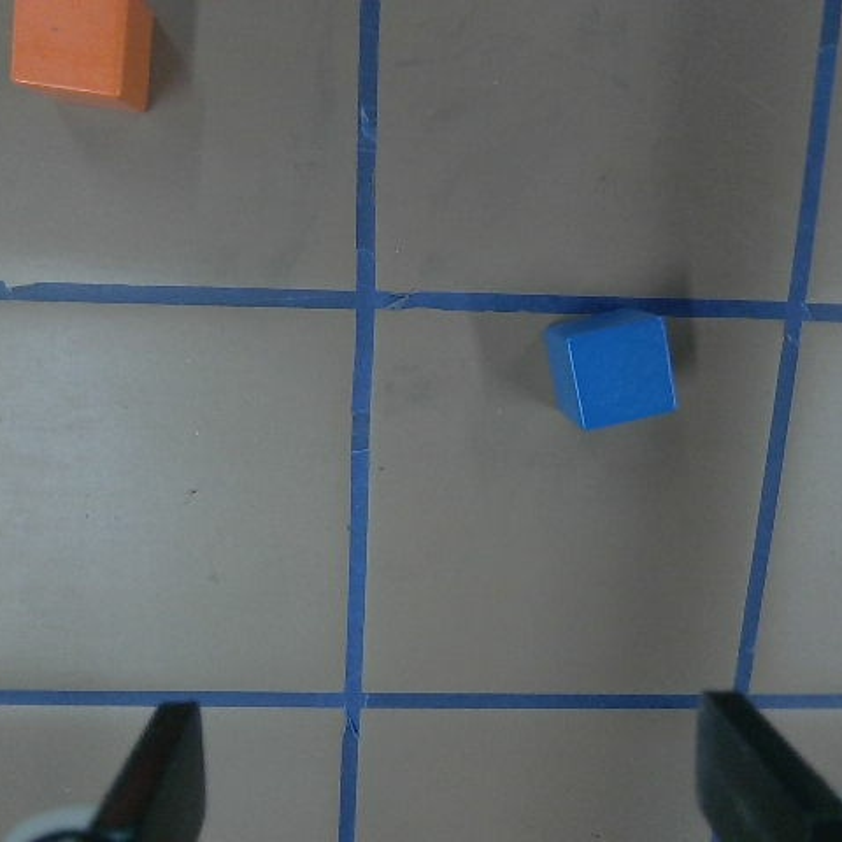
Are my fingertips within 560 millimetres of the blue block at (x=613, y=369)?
yes
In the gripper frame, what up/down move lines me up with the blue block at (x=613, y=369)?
56 millimetres up
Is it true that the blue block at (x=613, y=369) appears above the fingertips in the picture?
yes
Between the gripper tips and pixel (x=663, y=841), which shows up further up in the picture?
the gripper tips
